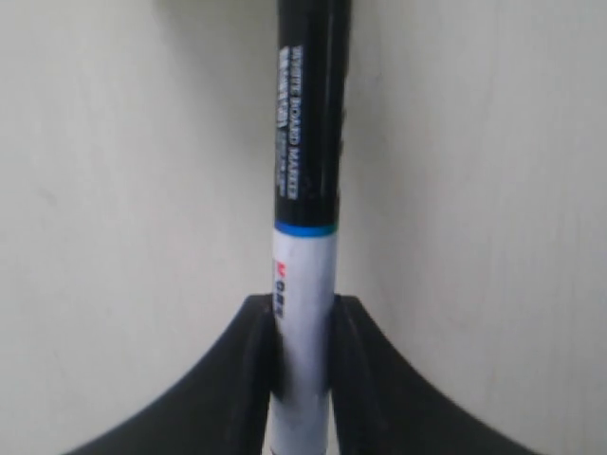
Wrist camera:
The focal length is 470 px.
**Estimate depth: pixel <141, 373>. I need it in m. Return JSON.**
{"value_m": 0.176}

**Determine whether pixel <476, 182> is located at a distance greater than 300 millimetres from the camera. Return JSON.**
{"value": false}

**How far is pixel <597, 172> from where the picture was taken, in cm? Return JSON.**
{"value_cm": 13.7}

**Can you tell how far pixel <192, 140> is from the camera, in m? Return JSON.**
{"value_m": 0.143}

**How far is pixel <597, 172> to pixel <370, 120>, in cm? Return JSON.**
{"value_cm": 6.7}

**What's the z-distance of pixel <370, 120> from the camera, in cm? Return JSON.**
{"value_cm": 13.6}

